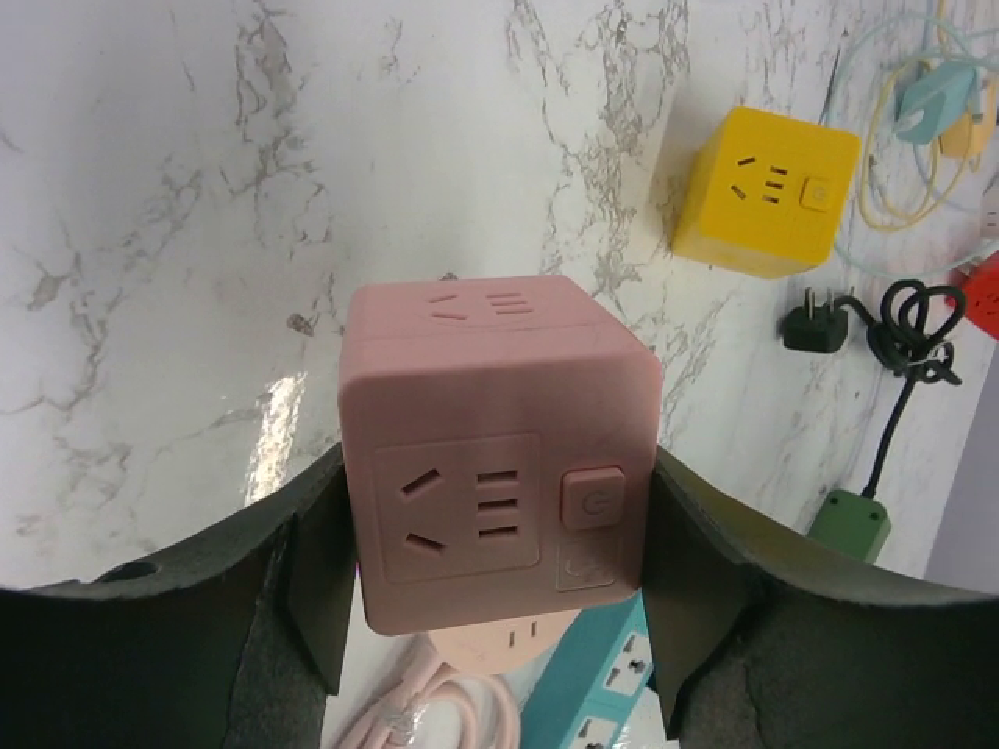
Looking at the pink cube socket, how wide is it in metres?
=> 0.057 m
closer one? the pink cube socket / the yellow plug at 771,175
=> the pink cube socket
